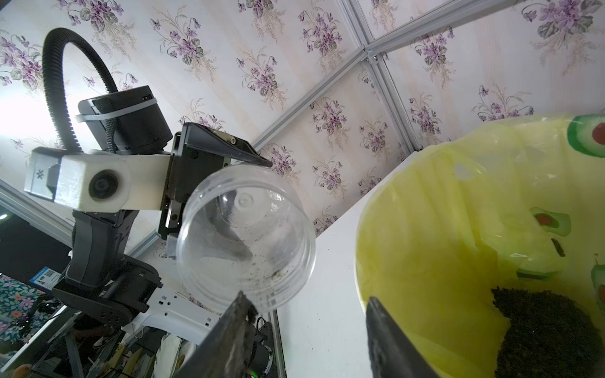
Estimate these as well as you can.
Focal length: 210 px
**Is the point at (230,99) nearer to the point the photo was taken from than the point at (468,185)? (yes/no)**
No.

**what depth is the point at (303,159) at
Answer in a sentence.**
Seen from the camera, the point at (303,159) lies at a depth of 0.758 m.

**closer one? the point at (407,255) / the point at (402,66)
Answer in a sentence.**
Between the point at (402,66) and the point at (407,255), the nearer to the camera turns out to be the point at (407,255).

**What depth would a depth sensor at the camera report for the tea leaves at (550,331)? Answer in a sentence.**
In camera coordinates, the tea leaves at (550,331) have a depth of 0.294 m.

